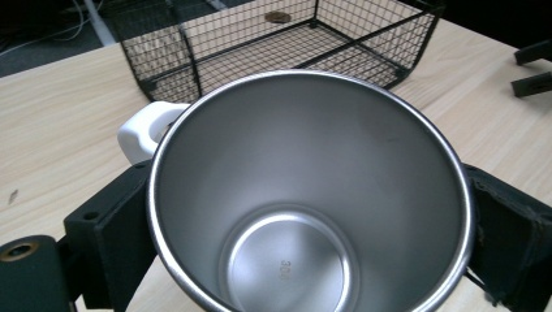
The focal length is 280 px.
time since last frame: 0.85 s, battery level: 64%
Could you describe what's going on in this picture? A shiny metal cup with a white handle is seen from above, between the black jaws of a gripper. Behind it, a black wire basket sits on a light wood-look table. Some cables and dark objects can be seen near the edges of the view.
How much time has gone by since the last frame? It has been 0.85 s since the last frame.
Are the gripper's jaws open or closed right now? The jaws are open, with one on each side of the metal cup.
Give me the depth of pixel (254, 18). 50.8 cm
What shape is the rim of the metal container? The rim is round.
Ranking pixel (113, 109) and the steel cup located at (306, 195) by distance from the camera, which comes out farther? pixel (113, 109)
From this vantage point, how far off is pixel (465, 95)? 38.5 cm
